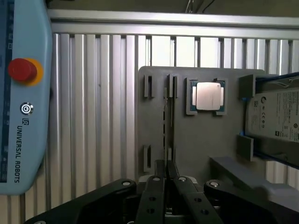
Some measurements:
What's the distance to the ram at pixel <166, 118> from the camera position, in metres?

Maybe 0.291 m.

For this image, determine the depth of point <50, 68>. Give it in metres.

It's about 0.252 m away.

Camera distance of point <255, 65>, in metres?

Maybe 0.306 m.

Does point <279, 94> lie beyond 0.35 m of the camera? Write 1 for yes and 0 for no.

0

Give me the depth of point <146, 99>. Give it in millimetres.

291 mm.

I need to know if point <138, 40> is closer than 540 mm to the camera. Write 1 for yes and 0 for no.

1

